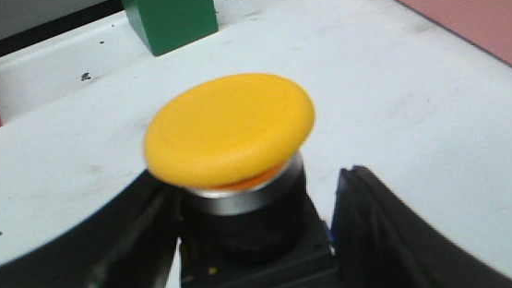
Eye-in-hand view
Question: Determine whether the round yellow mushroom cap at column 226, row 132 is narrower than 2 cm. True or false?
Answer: false

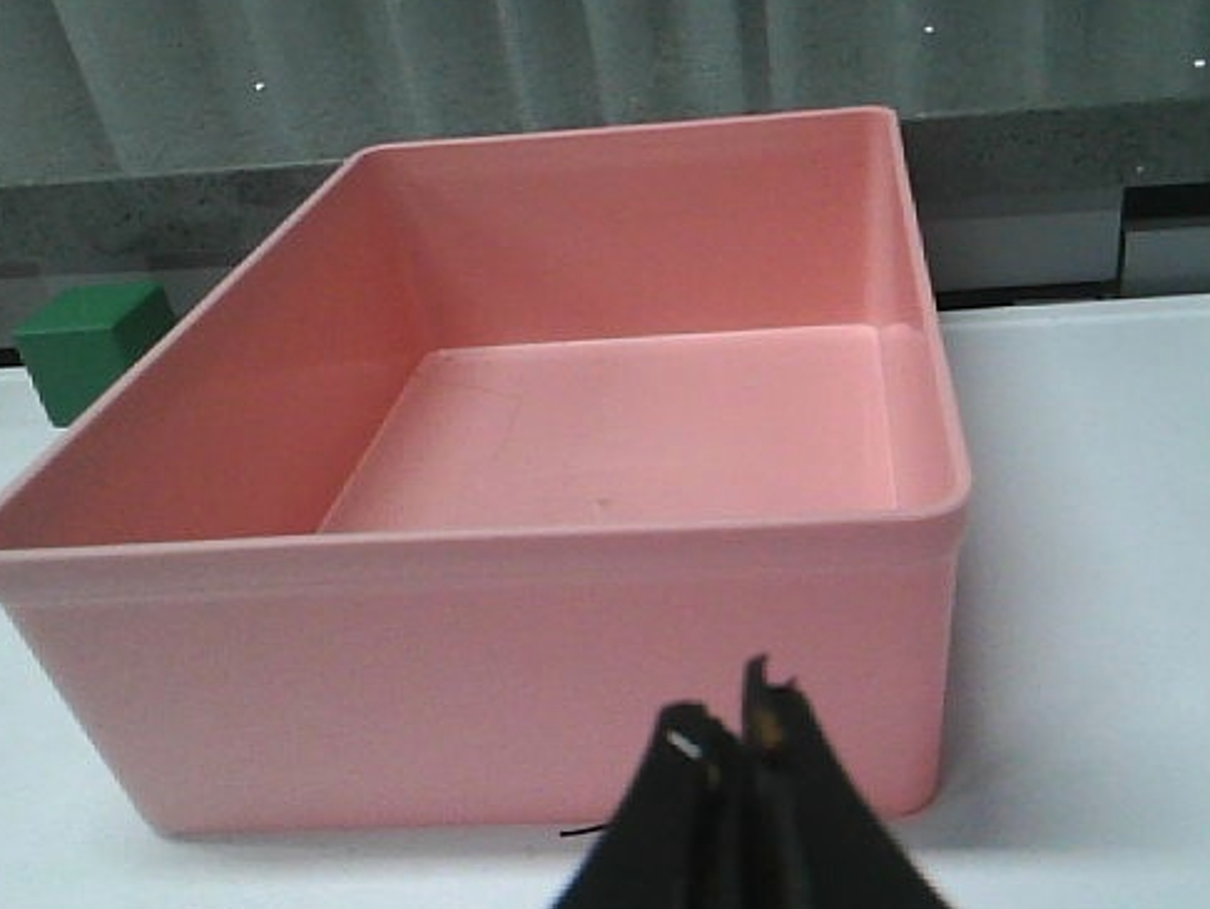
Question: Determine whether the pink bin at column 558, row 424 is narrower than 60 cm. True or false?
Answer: true

